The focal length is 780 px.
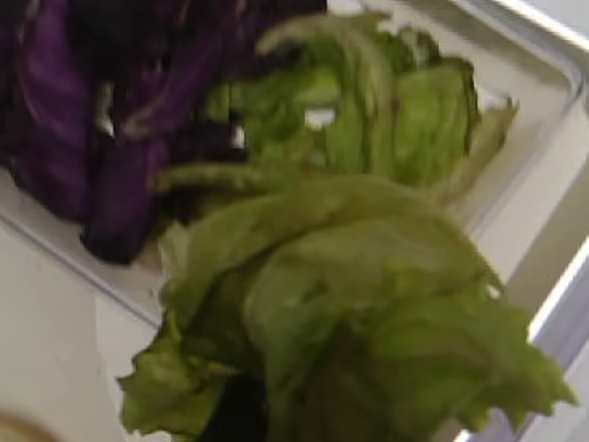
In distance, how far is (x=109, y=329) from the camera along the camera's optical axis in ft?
0.894

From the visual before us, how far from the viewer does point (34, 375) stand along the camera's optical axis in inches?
10.77

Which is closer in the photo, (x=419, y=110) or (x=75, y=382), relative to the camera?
(x=419, y=110)

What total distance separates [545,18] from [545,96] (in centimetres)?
3.2

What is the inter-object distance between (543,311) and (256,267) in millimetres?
174

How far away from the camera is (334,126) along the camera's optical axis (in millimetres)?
254

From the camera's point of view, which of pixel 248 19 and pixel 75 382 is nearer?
pixel 248 19

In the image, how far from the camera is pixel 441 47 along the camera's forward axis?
10.18 inches

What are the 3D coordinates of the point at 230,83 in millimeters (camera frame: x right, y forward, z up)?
(-21, 254, 45)

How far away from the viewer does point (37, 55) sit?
25.2 cm

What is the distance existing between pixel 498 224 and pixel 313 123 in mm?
72

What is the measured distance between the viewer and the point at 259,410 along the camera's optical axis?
103 millimetres

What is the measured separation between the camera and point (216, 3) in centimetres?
24.5

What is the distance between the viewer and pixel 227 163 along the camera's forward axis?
256mm

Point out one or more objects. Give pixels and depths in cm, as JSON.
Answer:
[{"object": "held leaf", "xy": [353, 315], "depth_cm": 9.6}]

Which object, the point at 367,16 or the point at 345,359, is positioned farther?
the point at 367,16

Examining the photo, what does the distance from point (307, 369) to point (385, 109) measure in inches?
6.45

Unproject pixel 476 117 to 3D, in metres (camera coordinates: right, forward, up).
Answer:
(0.059, 0.253, 0.033)
